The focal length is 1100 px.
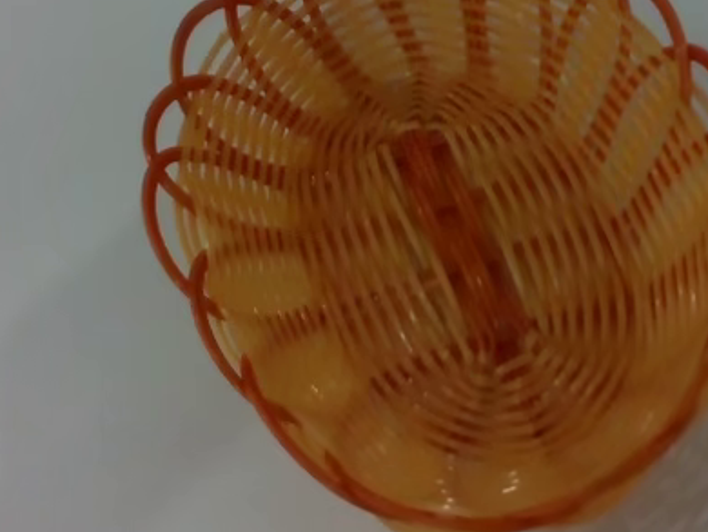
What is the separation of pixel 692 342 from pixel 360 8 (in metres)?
0.142

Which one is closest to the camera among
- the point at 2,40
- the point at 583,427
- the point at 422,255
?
the point at 583,427

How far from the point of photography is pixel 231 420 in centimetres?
29.8

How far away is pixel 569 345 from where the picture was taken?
0.872 feet

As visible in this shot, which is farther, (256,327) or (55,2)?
(55,2)

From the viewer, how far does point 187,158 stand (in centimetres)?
28.4

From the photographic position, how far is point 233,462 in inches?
11.48

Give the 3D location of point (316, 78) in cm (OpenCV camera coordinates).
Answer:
(-1.1, -5.4, 31.9)

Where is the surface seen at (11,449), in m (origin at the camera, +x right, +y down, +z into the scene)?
(-0.092, 0.050, 0.310)

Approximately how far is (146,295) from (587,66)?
14.3 cm

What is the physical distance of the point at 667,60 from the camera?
0.872 feet

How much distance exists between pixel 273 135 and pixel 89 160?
83 millimetres

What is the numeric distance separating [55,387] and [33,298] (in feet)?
0.110

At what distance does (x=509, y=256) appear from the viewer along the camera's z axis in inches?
10.96

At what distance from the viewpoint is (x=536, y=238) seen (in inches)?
11.11

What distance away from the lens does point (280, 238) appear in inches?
11.50

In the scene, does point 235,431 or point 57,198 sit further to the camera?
point 57,198

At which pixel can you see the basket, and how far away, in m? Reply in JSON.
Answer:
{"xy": [460, 207], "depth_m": 0.288}
